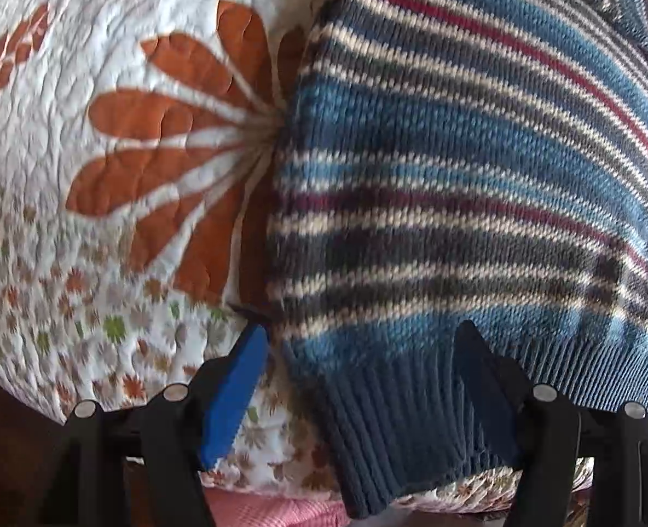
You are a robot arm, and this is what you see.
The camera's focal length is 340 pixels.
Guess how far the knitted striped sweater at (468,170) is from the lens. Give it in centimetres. 15 centimeters
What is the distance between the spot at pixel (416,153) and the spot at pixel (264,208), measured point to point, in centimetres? 8 centimeters
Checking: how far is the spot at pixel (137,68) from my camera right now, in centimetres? 14 centimeters
